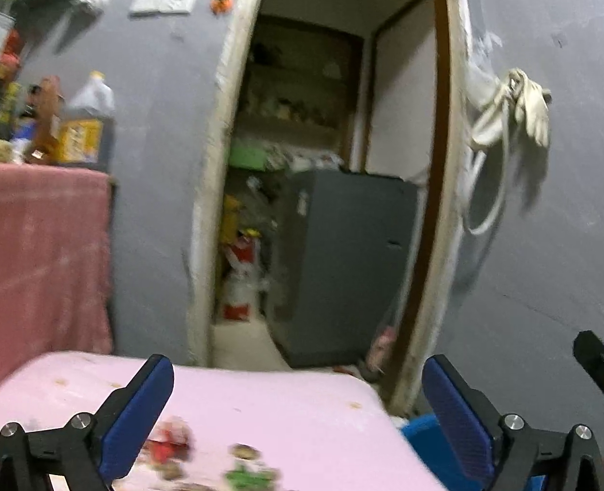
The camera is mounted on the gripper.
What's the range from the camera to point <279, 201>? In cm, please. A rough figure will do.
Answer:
About 154 centimeters
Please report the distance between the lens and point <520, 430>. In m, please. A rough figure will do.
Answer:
About 0.05 meters
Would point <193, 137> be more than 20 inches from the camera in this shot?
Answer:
Yes
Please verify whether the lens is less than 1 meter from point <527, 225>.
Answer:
Yes
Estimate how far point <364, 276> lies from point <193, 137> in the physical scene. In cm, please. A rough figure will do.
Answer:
About 87 centimeters
